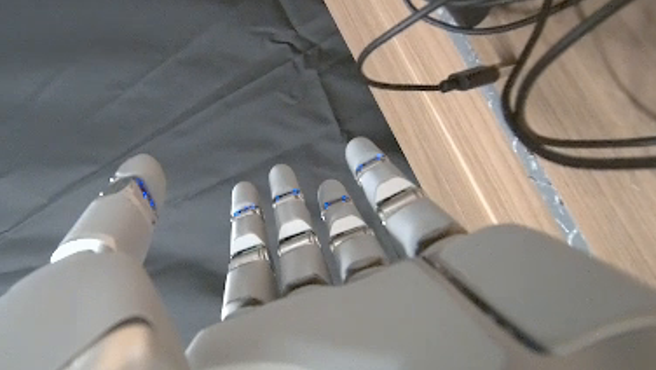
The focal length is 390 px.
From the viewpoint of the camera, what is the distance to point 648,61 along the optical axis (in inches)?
6.10

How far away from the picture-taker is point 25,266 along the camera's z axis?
59.7 cm

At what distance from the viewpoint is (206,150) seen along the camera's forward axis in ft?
1.867

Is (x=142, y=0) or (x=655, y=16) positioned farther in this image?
(x=142, y=0)

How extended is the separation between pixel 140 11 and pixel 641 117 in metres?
0.616

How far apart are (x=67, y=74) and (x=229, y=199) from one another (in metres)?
0.350

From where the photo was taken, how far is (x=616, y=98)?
174 millimetres

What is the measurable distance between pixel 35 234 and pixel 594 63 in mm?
754

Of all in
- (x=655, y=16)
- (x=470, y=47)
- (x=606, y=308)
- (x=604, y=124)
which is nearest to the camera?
(x=606, y=308)

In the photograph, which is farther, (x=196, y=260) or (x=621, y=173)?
(x=196, y=260)

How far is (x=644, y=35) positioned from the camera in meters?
0.152

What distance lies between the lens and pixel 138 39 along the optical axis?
57.2 cm

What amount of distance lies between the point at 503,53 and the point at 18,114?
731 millimetres

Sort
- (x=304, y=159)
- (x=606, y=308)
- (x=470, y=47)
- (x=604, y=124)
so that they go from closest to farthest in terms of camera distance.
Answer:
(x=606, y=308)
(x=604, y=124)
(x=470, y=47)
(x=304, y=159)

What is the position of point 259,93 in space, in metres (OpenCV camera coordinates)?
(-0.104, -0.123, 0.561)

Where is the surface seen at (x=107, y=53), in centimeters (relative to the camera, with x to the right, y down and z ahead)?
(-36.1, -20.1, 57.6)

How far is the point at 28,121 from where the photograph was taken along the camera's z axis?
0.587 metres

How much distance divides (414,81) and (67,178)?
1.858 feet

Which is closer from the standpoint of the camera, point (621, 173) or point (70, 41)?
point (621, 173)

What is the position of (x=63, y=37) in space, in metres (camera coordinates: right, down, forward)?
(-0.446, -0.233, 0.579)

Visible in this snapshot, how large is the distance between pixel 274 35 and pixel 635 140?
1.550 ft

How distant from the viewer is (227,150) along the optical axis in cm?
56.6

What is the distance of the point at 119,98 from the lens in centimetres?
57.6
